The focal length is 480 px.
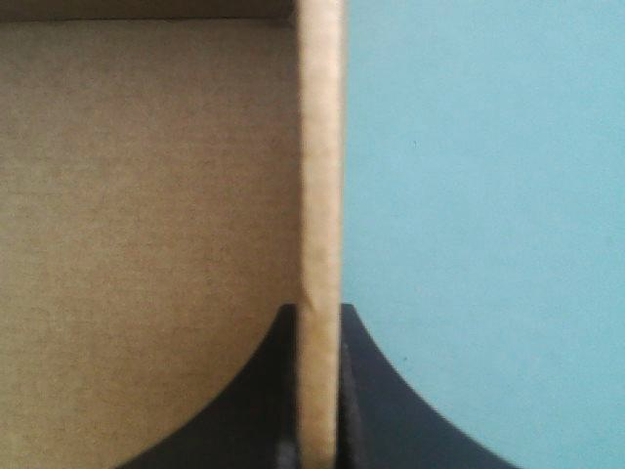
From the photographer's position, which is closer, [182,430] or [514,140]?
[182,430]

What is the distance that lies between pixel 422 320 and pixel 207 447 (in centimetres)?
30.8

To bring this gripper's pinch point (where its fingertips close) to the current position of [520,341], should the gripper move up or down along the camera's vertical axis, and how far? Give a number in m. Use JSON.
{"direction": "down", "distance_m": 0.060}

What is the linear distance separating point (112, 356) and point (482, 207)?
28.9cm

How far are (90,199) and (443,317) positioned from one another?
0.863 ft

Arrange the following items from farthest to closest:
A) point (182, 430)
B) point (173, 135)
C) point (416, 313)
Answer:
point (416, 313)
point (173, 135)
point (182, 430)

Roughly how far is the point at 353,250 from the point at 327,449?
291 mm

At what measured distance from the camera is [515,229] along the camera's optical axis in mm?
368

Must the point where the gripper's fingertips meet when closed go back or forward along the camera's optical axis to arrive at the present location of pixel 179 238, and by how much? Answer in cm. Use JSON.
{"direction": "forward", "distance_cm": 5.1}

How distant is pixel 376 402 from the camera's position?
77mm

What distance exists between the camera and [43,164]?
0.568ft

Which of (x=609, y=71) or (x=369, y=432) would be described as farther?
(x=609, y=71)

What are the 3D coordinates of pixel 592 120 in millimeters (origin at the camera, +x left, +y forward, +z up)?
(-224, 389, 73)

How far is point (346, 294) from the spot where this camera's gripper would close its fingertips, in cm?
24.0

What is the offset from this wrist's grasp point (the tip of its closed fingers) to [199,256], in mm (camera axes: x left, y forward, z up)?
(41, 51, 16)

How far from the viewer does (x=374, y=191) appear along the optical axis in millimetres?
379

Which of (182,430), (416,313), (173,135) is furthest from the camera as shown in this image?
(416,313)

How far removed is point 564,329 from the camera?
13.68 inches

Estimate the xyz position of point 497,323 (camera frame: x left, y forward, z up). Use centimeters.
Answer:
(-13.4, 35.0, -8.1)

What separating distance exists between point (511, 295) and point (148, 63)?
29.8cm

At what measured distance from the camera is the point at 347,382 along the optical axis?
8.2 cm

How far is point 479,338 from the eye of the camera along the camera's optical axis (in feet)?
1.140

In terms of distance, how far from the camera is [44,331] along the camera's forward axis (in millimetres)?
179

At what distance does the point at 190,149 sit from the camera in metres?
0.170

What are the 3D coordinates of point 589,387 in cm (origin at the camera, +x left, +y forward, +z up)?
(-19.2, 33.6, -12.1)

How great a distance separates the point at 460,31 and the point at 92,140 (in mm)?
333

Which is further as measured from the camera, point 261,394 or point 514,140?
point 514,140
